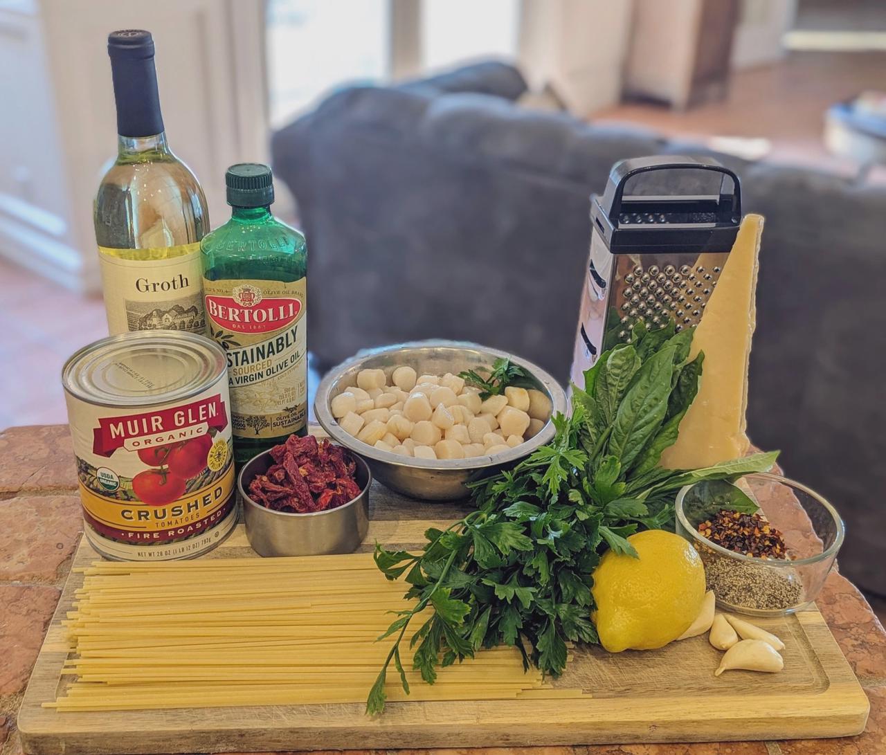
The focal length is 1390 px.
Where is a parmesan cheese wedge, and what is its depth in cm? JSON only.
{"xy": [723, 362], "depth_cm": 94.6}
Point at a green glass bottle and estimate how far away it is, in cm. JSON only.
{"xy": [259, 312], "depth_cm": 92.8}
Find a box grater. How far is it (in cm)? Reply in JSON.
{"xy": [654, 250], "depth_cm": 95.9}
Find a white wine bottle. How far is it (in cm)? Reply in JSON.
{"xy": [147, 207], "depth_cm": 91.9}
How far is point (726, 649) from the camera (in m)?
0.87
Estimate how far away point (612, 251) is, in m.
0.96
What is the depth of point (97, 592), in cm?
88.3
